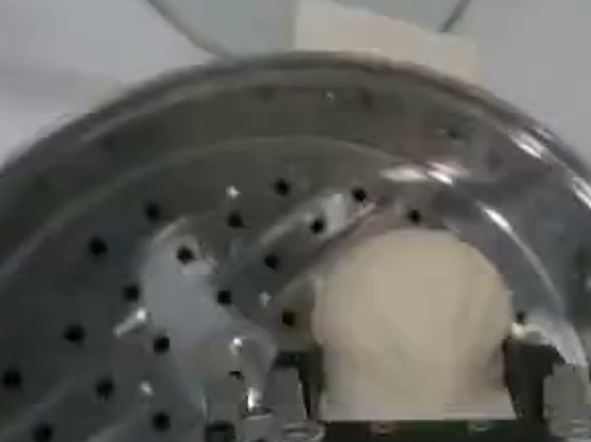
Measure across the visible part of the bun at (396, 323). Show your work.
Physical size ≈ 6.3 cm
Endpoints: (309, 325), (511, 321)
Size in pixels = √((511 − 309)² + (325 − 321)²) = 202 px
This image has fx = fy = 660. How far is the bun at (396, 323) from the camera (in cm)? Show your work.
Distance from the camera = focal length × physical size / size in pixels = 660 × 6.3 / 202 = 20.6 cm
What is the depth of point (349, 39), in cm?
25.5
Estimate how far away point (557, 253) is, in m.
0.280
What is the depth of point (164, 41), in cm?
43.8
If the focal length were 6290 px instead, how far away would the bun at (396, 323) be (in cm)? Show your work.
Distance from the camera = focal length × physical size / size in pixels = 6290 × 6.3 / 202 = 196.2 cm
